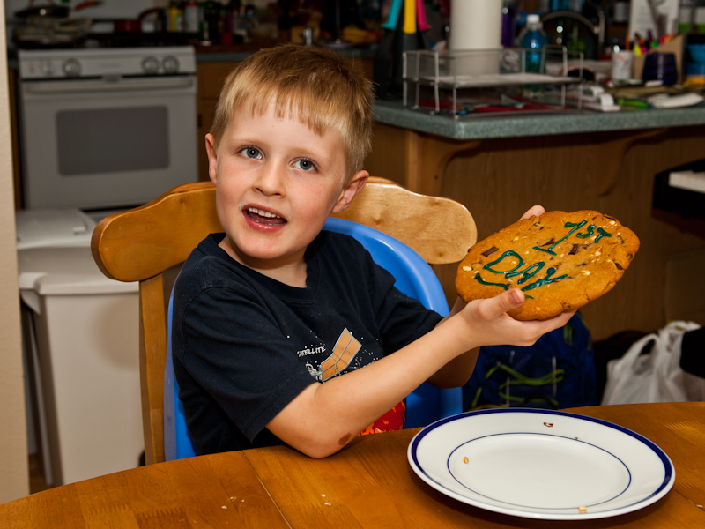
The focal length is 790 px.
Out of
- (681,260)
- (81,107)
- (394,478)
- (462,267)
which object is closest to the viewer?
(394,478)

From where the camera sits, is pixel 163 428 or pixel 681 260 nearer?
pixel 163 428

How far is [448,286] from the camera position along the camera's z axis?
7.19ft

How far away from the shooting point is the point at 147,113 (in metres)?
3.70

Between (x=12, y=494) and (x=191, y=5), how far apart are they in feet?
10.4

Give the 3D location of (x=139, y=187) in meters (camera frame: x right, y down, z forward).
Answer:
(-1.01, -0.36, 3.76)

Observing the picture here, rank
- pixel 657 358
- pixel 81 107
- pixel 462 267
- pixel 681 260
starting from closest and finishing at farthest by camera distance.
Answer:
pixel 462 267
pixel 657 358
pixel 681 260
pixel 81 107

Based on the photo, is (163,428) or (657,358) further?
(657,358)

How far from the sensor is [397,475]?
0.71 meters

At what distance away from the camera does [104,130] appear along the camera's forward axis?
363 centimetres

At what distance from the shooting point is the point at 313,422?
29.6 inches

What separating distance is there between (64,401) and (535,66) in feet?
5.02

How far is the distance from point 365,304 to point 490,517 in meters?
0.46

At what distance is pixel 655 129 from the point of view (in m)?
2.13

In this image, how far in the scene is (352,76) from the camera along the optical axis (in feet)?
3.30

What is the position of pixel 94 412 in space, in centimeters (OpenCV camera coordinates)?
(-61, 35, 187)

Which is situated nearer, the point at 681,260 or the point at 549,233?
the point at 549,233

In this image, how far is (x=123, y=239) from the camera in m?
1.01

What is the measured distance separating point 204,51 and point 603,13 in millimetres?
1936

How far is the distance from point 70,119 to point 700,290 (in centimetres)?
270

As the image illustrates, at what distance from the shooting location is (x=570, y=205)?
235cm

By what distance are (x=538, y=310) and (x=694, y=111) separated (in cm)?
159

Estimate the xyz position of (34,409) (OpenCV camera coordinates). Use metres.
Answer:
(-0.81, 0.37, 2.03)
